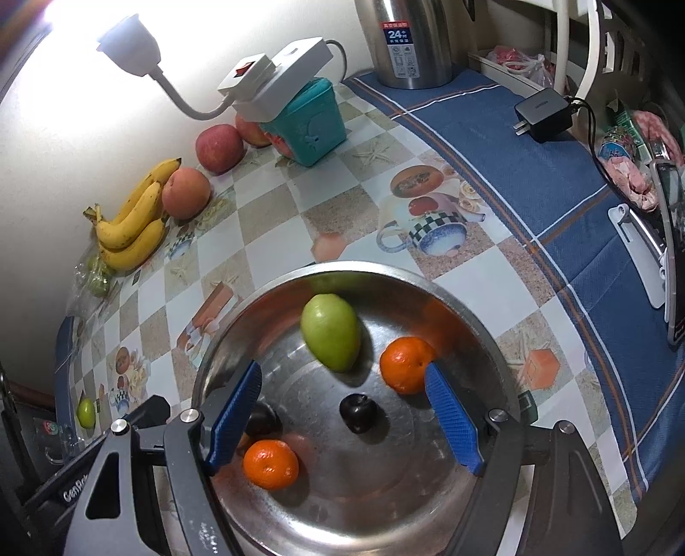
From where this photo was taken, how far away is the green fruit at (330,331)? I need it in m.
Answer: 0.168 metres
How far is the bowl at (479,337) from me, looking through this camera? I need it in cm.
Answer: 13.7 centimetres
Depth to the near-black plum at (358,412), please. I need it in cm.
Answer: 15.2 centimetres
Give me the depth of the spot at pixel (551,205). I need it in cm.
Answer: 17.7 centimetres
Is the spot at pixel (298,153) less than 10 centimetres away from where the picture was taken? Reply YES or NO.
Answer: NO
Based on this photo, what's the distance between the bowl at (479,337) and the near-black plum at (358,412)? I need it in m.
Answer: 0.086 metres
